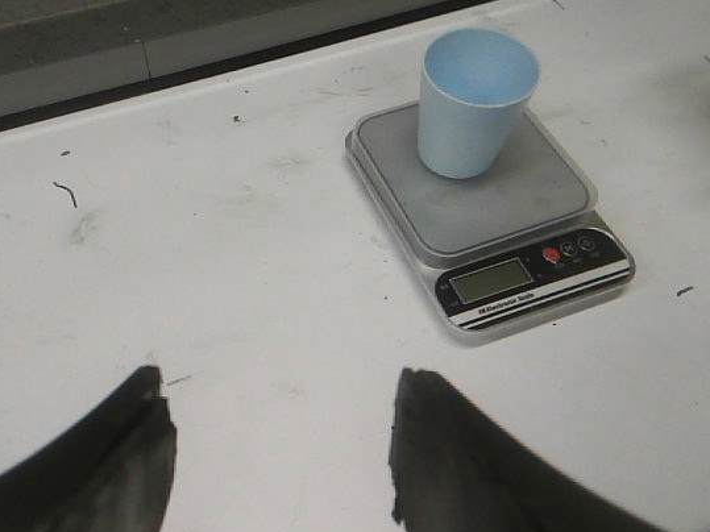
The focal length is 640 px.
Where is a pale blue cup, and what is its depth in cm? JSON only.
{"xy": [480, 74], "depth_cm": 45.9}
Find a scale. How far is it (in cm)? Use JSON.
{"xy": [509, 248], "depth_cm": 45.8}
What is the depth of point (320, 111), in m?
0.572
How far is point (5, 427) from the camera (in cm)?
41.1
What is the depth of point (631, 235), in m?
0.492
